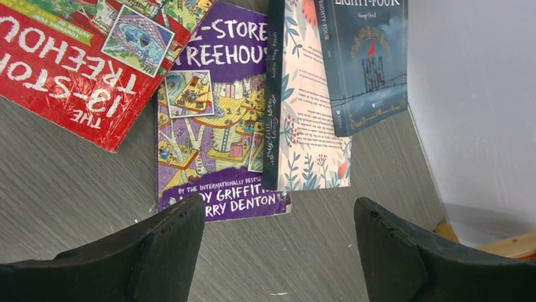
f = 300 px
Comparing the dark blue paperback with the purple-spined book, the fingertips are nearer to the purple-spined book.
